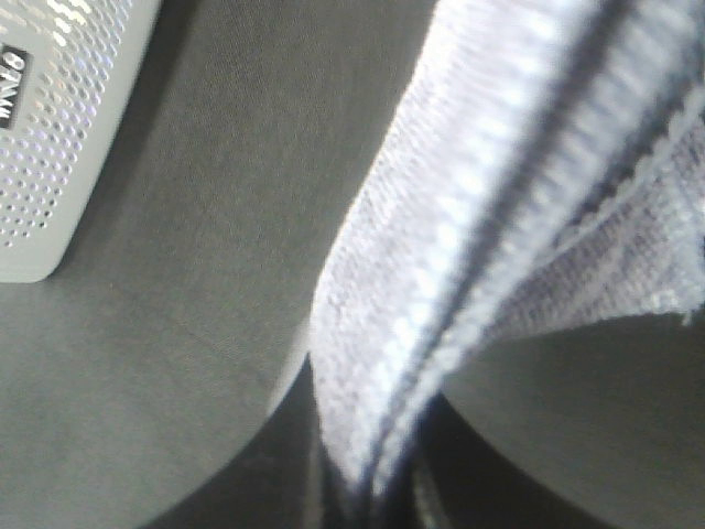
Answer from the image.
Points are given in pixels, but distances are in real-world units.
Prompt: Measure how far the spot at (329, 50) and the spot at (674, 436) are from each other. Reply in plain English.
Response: Around 28.9 centimeters.

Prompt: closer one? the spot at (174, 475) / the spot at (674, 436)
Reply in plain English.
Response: The spot at (674, 436) is the nearer one.

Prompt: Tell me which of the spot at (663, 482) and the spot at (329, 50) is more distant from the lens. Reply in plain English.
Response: The farther one is the spot at (329, 50).

